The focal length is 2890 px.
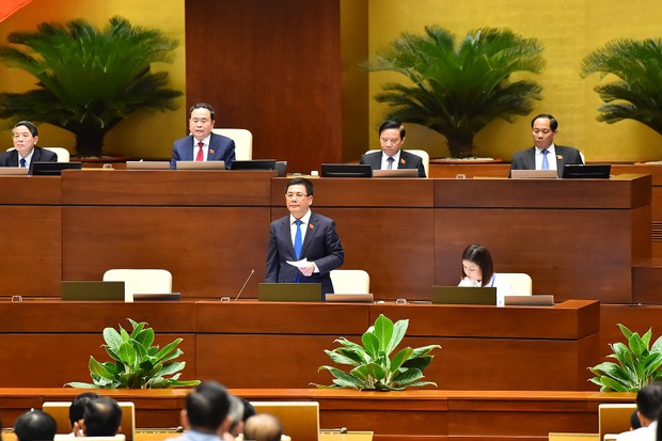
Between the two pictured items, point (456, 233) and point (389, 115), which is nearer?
point (456, 233)

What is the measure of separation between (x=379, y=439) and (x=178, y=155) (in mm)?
6733

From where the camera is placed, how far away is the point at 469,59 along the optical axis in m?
25.4

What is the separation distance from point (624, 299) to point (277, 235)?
250 cm

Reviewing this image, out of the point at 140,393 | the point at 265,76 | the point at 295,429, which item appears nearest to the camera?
the point at 295,429

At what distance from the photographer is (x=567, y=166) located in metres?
20.1

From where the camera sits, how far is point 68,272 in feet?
69.0

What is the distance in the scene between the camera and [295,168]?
84.0 ft

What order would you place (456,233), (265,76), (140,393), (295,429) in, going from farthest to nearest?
1. (265,76)
2. (456,233)
3. (140,393)
4. (295,429)

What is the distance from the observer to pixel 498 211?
20.1m

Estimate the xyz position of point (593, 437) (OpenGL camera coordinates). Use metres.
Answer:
(1.31, -1.08, -14.45)

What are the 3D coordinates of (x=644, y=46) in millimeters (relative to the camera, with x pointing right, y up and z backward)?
(2629, 1460, -24295)

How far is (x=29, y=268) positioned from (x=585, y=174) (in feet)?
13.7

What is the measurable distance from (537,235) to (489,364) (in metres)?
2.73

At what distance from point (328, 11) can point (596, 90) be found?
8.14ft

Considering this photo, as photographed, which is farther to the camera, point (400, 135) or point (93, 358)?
point (400, 135)

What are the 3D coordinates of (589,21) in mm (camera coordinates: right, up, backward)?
(2399, 1840, -26822)

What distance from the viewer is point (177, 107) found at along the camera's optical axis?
28.0 meters

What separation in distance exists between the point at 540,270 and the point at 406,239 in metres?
1.00

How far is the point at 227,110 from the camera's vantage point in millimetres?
25815

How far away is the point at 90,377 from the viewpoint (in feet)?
59.6

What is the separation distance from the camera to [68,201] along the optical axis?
69.1ft
